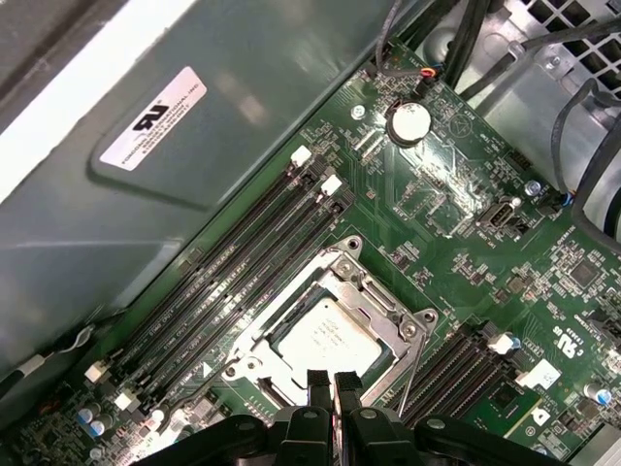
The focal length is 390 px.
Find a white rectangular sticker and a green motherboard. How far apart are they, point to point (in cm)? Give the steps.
White rectangular sticker: at (169, 107), depth ≈ 9.3 cm
Green motherboard: at (469, 238), depth ≈ 20.3 cm
Gap in the image plane ≈ 12.3 cm
Depth gap = 20.3 - 9.3 = 11.0 cm
Distance = sqrt(gap in the image plane^2 + depth gap^2) = sqrt(12.3^2 + 11.0^2) = 16.5 cm
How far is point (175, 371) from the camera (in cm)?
20.4
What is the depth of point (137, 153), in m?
0.098
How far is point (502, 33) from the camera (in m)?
0.220
